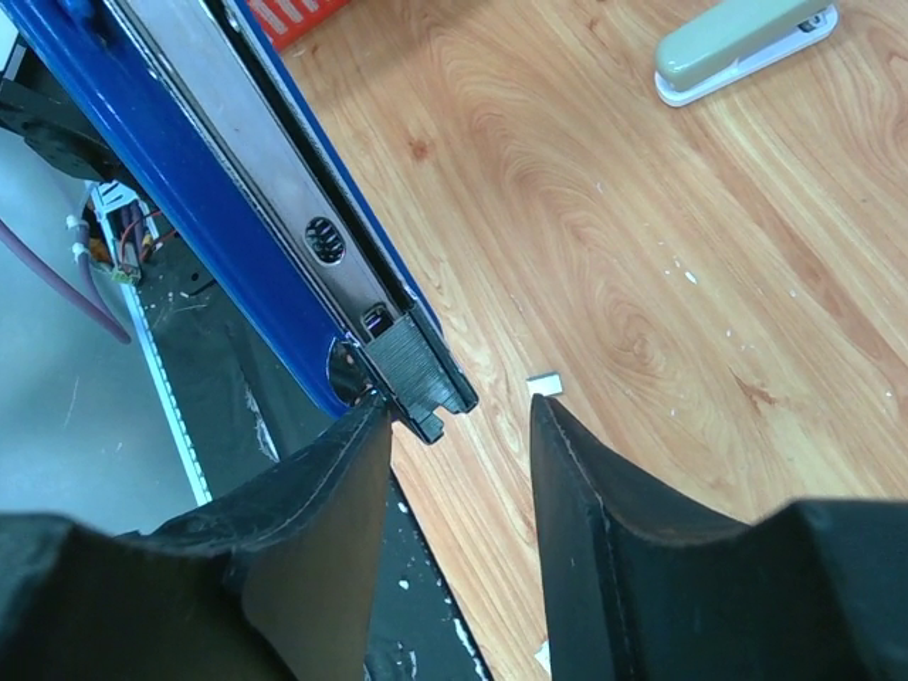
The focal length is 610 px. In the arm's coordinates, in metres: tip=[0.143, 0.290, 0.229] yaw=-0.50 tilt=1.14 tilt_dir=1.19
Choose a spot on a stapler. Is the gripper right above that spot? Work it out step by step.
Stapler: pixel (751, 31)
Spot straight below the gripper: (435, 410)
Gap right in the image ≈ 0.125 m
Gap up in the image ≈ 0.221 m
Image right, in the arm's axes = (cos(yaw), sin(yaw)) = (cos(-0.50), sin(-0.50)) = (0.878, -0.479)
Image up, in the arm's axes = (-sin(yaw), cos(yaw)) = (0.479, 0.878)
Move = gap right × image right + gap up × image up = 0.125 × (0.878, -0.479) + 0.221 × (0.479, 0.878) = (0.216, 0.134) m
Target = tip + move = (0.143, 0.290) + (0.216, 0.134) = (0.359, 0.424) m
Distance to move = √(0.216² + 0.134²) = 0.254 m
Lined up (within 0.02 m)? 0.254 ≥ 0.02, so no
